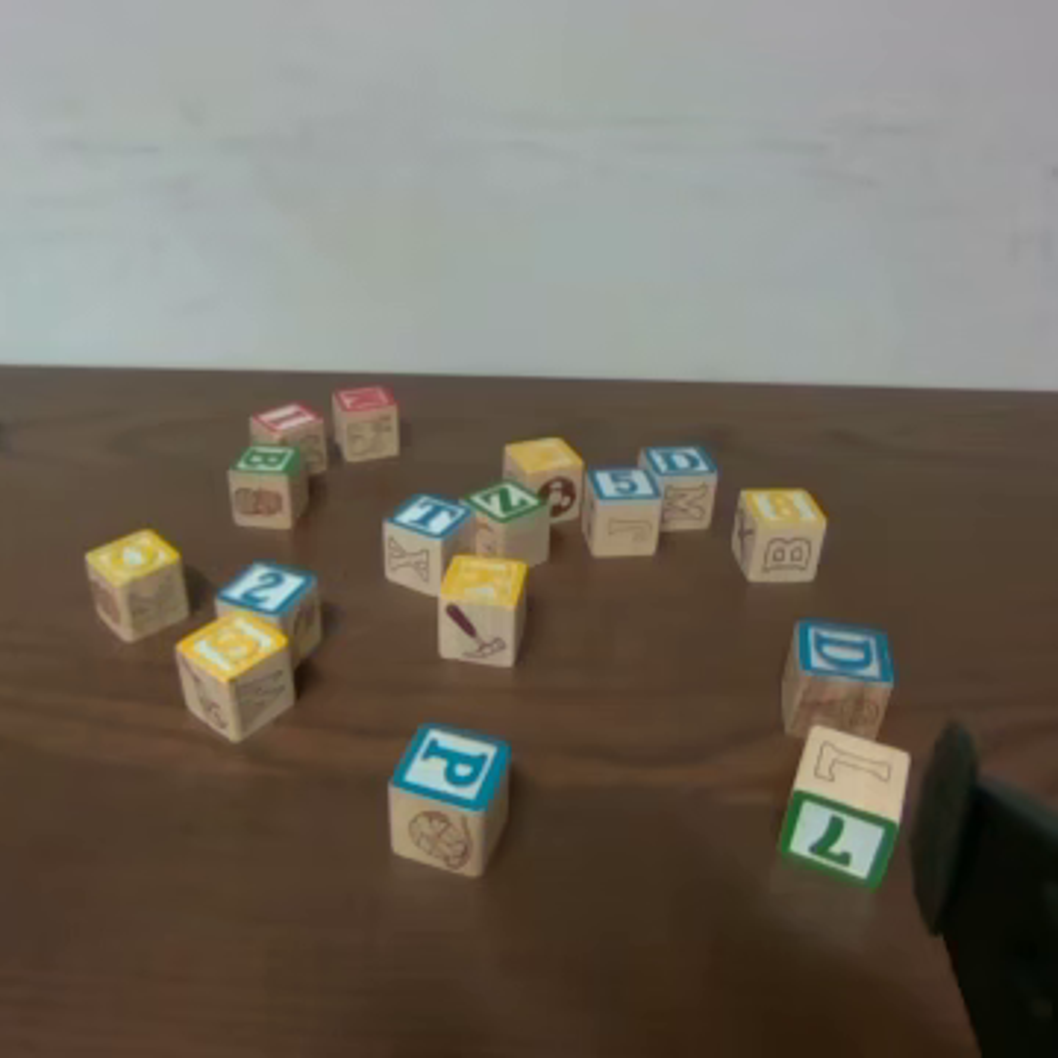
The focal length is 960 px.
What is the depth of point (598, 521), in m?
0.43
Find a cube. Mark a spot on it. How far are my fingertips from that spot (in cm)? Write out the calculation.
Where the fingertips would meet: pixel (429, 875), depth: about 9.5 cm
Cube: pixel (451, 774), depth: about 28.6 cm
Ahead = object depth - fingertip depth = 28.6 - 9.5 = 19.1 cm
Right of the fingertips: about 0.6 cm
Down from the fingertips: about 4.0 cm
Total distance = sqrt(ahead^2 + right^2 + down^2) = sqrt(19.1^2 + 0.6^2 + 4.0^2) = 19.5 cm
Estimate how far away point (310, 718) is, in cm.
35.1
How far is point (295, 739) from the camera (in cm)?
34.2
